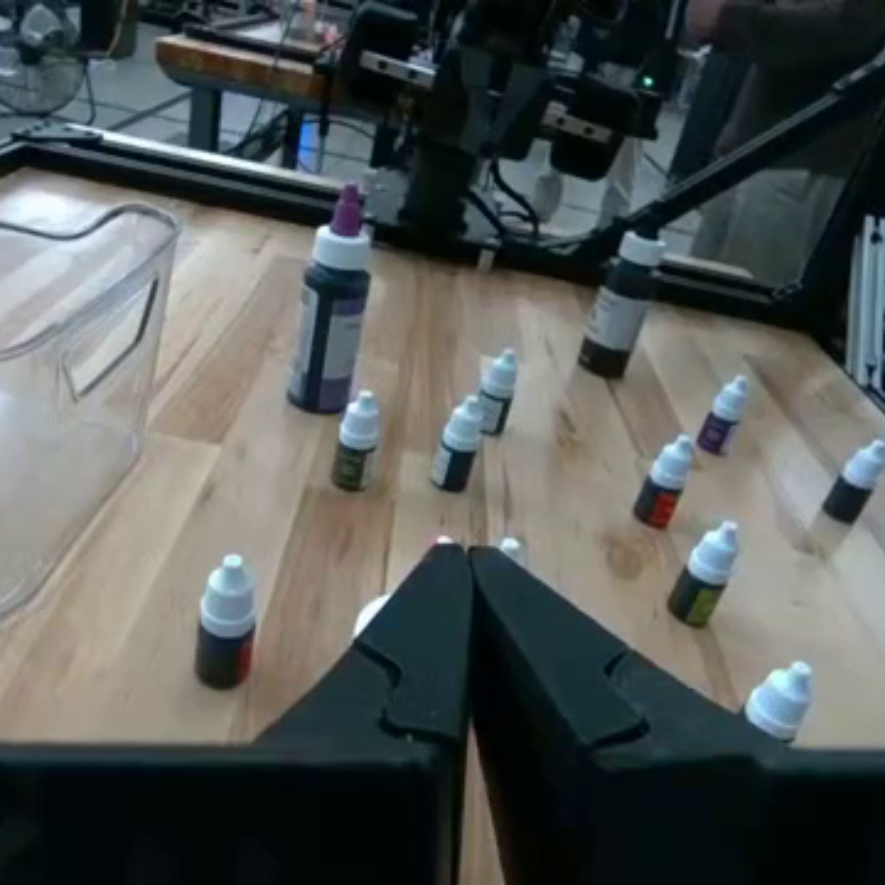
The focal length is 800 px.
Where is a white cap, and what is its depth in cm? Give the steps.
Position in the image: (232, 586)
Edges: (227, 556), (227, 637)
Apparent span = 637 − 556 = 81 px
Physical span ≈ 2.6 cm
Depth = focal length × physical span / apparent span = 800 × 2.6 / 81 = 25.7 cm
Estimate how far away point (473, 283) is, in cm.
66.9
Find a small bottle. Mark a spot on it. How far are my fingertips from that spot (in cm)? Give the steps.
Where the fingertips would meet: pixel (478, 589), depth ≈ 11.0 cm
Small bottle: pixel (701, 581), depth ≈ 33.1 cm
Forward = object depth − fingertip depth = 33.1 − 11.0 = 22.1 cm
Right of the fingertips ≈ 11.4 cm
Down from the fingertips ≈ 3.6 cm
Straight-line distance = √(forward² + right² + down²) = √(22.1² + 11.4² + 3.6²) = 25.1 cm
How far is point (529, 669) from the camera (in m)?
0.072
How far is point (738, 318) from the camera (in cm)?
73.0
